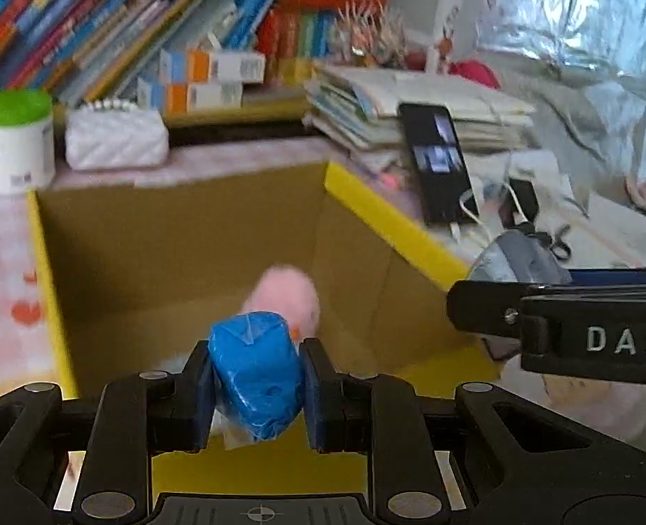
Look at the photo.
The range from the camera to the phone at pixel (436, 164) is 61.1 centimetres.
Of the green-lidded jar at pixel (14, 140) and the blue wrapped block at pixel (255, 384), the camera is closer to the blue wrapped block.
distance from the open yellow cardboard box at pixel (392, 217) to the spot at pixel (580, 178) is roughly 120.9 centimetres
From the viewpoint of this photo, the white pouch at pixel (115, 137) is 56.5 centimetres away.
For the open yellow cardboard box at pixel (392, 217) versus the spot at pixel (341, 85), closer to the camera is the open yellow cardboard box at pixel (392, 217).
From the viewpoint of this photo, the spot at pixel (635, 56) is 195.9 centimetres away.
